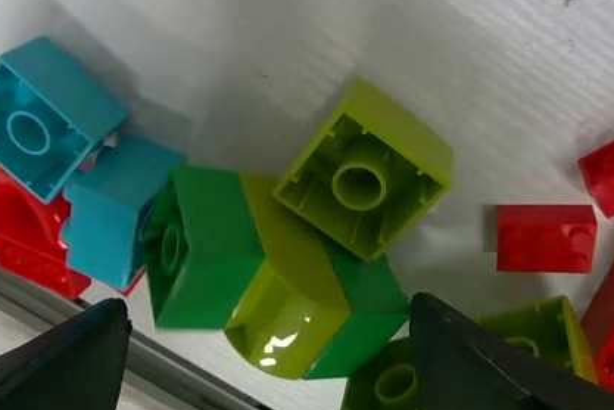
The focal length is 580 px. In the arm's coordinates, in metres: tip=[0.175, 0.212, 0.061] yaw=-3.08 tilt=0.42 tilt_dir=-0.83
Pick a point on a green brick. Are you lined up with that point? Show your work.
Green brick: at (376, 168)
Where the gripper would land: (268, 308)
Offset right in the picture ≈ 0.023 m
Offset up in the picture ≈ 0.036 m
Picture right, in the arm's axes = (cos(yaw), sin(yaw)) = (cos(-3.08), sin(-3.08)) = (-0.998, -0.062)
Picture up, in the arm's axes = (-sin(yaw), cos(yaw)) = (0.062, -0.998)
Move = offset right · picture right + offset up · picture up = 0.023 · (-0.998, -0.062) + 0.036 · (0.062, -0.998) = (-0.021, -0.037) m
Target = tip + move = (0.175, 0.212) + (-0.021, -0.037) = (0.154, 0.175) m
Length of the move = √((-0.021)² + (-0.037)²) = 0.043 m
Lined up (within 0.02 m)? 0.043 ≥ 0.02, so no
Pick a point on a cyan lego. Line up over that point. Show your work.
Cyan lego: at (41, 114)
Where the gripper would land: (268, 308)
Offset right in the picture ≈ -0.068 m
Offset up in the picture ≈ 0.041 m
Picture right, in the arm's axes = (cos(yaw), sin(yaw)) = (cos(-3.08), sin(-3.08)) = (-0.998, -0.062)
Picture up, in the arm's axes = (-sin(yaw), cos(yaw)) = (0.062, -0.998)
Move = offset right · picture right + offset up · picture up = -0.068 · (-0.998, -0.062) + 0.041 · (0.062, -0.998) = (0.070, -0.037) m
Target = tip + move = (0.175, 0.212) + (0.070, -0.037) = (0.245, 0.175) m
Length of the move = √(0.070² + (-0.037)²) = 0.079 m
Lined up before the move (within 0.02 m)? 0.079 ≥ 0.02, so no
